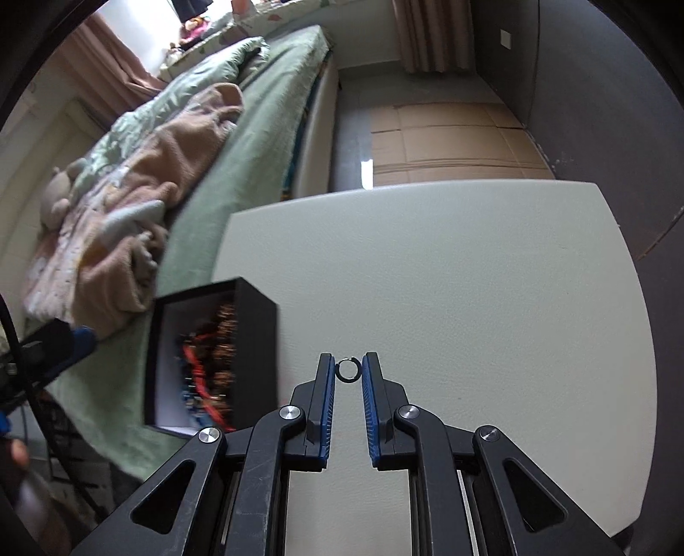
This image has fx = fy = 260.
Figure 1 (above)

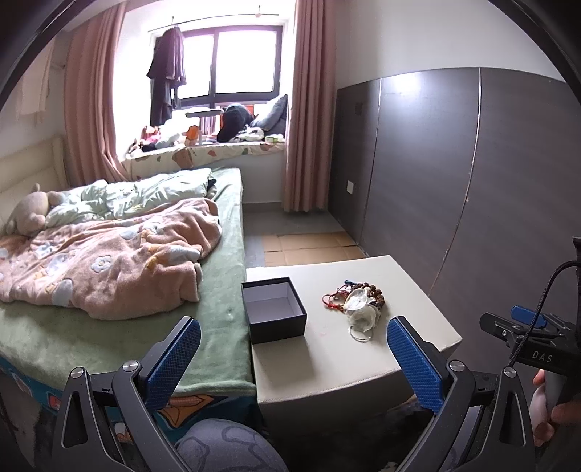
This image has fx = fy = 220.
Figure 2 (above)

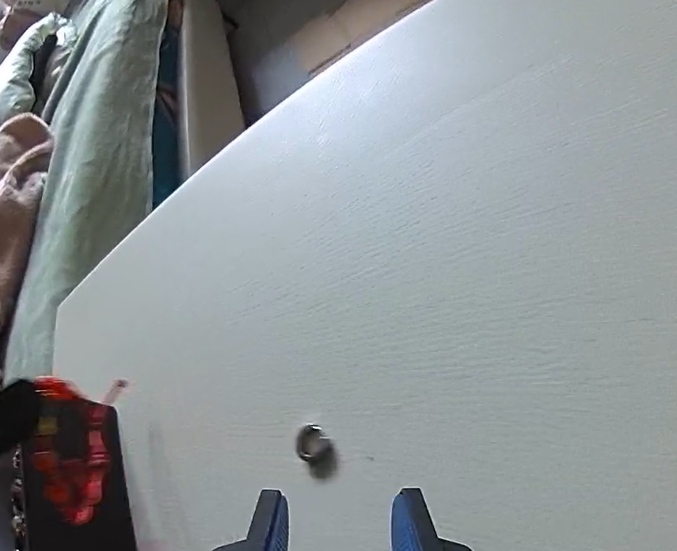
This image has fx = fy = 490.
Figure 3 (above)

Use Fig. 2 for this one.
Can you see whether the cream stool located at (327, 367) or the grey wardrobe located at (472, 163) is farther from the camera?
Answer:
The grey wardrobe.
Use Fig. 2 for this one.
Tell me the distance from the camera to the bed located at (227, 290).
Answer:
508 millimetres.
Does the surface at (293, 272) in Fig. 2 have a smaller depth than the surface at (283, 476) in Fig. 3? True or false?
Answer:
False.
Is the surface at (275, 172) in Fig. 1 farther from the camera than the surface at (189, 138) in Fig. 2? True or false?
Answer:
False.
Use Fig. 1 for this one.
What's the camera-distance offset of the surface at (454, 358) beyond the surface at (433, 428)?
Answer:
102 millimetres.
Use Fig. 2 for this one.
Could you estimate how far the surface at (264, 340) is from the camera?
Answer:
384 millimetres.
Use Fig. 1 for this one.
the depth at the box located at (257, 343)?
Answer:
180 millimetres.
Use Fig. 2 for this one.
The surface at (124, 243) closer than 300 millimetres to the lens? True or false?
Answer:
False.
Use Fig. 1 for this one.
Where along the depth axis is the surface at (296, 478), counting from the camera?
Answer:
157 millimetres.
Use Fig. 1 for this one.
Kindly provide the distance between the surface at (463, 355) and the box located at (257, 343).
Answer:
149 millimetres.
